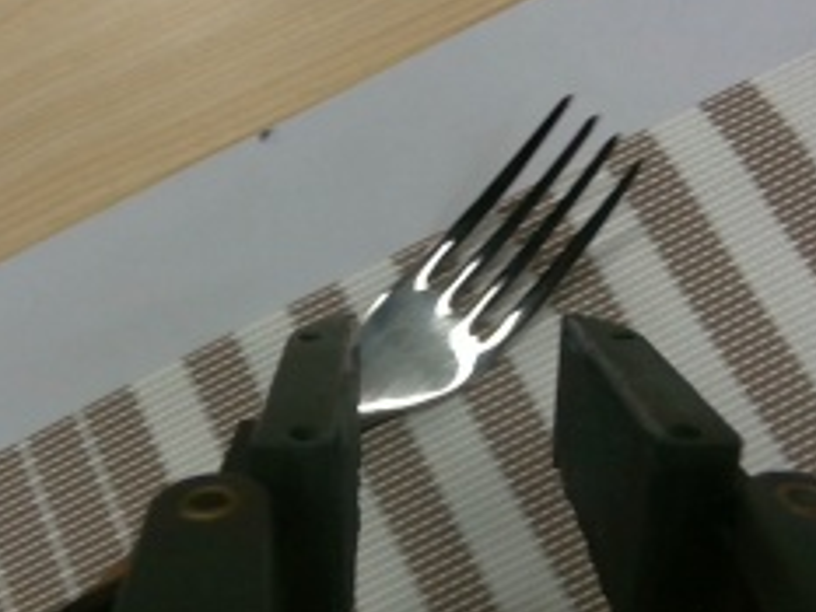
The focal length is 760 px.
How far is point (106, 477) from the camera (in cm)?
14.5
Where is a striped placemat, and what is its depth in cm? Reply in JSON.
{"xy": [782, 264], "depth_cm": 14.2}
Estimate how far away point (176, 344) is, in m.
0.151
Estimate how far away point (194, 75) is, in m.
0.189
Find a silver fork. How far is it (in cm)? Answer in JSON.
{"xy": [432, 333], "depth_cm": 14.5}
